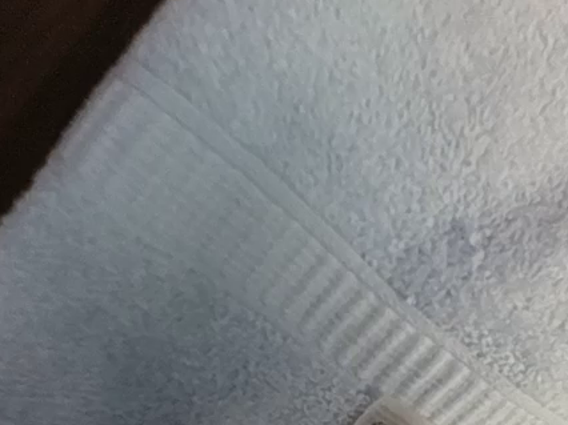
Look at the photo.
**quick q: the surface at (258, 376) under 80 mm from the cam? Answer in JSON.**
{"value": false}

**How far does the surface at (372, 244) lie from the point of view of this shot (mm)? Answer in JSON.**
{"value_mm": 100}

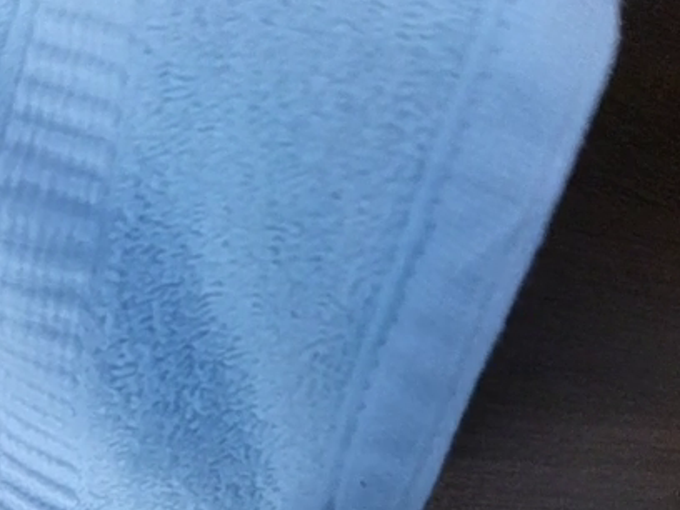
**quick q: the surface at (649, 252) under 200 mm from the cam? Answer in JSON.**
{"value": true}

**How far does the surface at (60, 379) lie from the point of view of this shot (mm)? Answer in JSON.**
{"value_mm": 93}

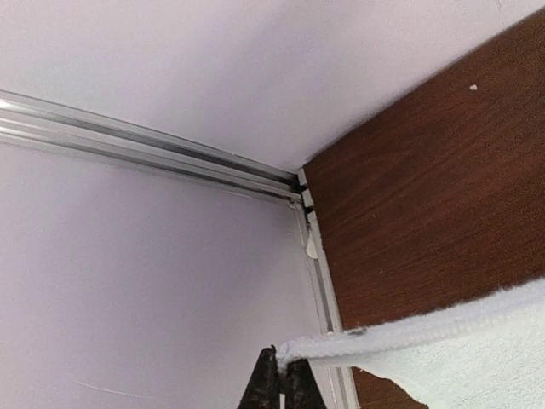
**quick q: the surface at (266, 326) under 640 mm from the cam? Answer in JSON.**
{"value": true}

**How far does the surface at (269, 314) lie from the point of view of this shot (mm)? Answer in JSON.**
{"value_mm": 289}

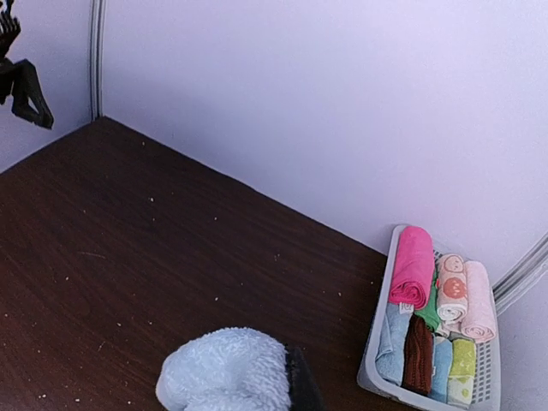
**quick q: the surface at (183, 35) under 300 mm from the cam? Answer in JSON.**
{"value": false}

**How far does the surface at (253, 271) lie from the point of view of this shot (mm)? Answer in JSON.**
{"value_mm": 501}

